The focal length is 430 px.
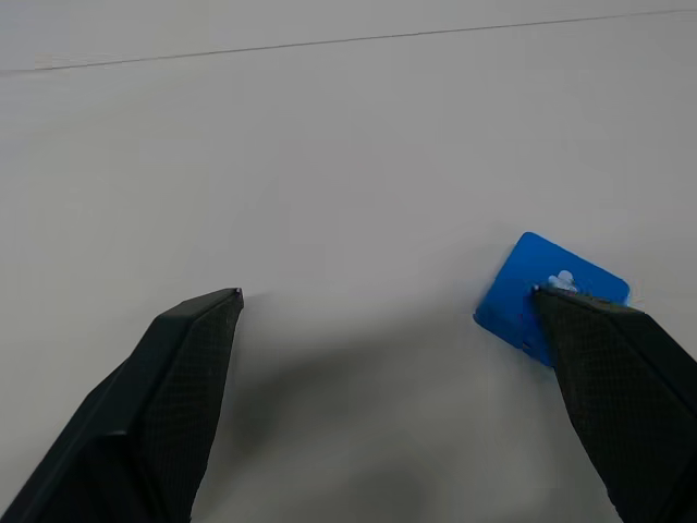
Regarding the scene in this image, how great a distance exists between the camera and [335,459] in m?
0.090

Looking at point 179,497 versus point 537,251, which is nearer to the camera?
point 179,497

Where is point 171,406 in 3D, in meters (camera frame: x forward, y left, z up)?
(0.064, 0.026, -0.022)

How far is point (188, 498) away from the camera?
7.0cm

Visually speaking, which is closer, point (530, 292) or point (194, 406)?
point (194, 406)

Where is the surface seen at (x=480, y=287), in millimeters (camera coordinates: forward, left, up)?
(113, -36, -7)

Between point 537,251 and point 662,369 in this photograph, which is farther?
point 537,251

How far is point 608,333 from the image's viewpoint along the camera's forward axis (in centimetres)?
7.2

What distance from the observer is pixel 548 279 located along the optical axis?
107 millimetres

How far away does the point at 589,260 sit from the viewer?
11.9cm

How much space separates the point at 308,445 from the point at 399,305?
1.56 inches

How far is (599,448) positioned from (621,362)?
0.054 feet

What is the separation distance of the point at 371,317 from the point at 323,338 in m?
0.013

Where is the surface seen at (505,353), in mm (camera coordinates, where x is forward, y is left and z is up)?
(105, -40, -22)

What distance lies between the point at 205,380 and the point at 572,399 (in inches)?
2.74

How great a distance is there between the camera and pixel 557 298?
0.298 feet

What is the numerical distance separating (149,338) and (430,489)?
2.49 inches

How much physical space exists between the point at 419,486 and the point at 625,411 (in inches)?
1.67

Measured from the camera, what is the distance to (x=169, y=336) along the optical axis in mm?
69

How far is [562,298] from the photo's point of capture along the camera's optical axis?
89 mm

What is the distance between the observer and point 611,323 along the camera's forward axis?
0.072m
